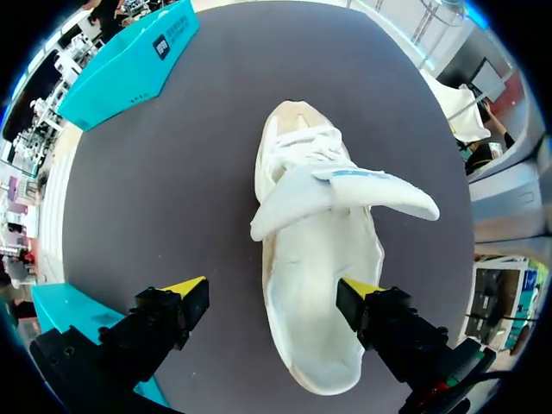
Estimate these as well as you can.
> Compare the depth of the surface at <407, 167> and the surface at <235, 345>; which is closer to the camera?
The surface at <235, 345>
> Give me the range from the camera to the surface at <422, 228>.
20.6 centimeters
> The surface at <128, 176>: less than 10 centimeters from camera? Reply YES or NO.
NO
